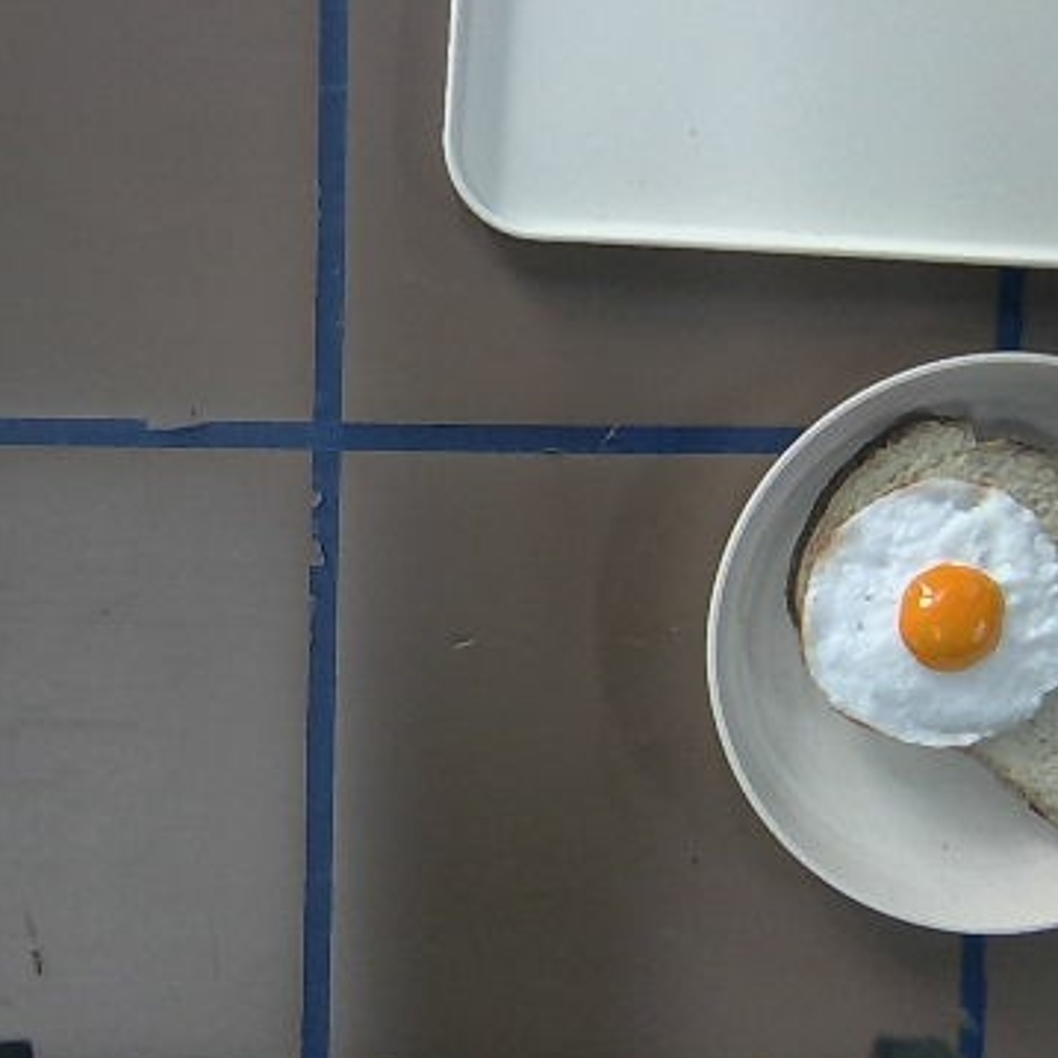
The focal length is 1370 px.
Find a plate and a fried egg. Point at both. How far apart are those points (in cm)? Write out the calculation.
Plate: at (912, 829), depth: about 48.9 cm
Fried egg: at (938, 602), depth: about 45.4 cm
Difference across the image: about 8.2 cm
Depth difference = 48.9 - 45.4 = 3.5 cm
Total distance = sqrt(difference across the image^2 + depth difference^2) = sqrt(8.2^2 + 3.5^2) = 8.9 cm
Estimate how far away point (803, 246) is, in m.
0.472
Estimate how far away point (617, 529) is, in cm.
48.9
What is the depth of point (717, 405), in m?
0.485
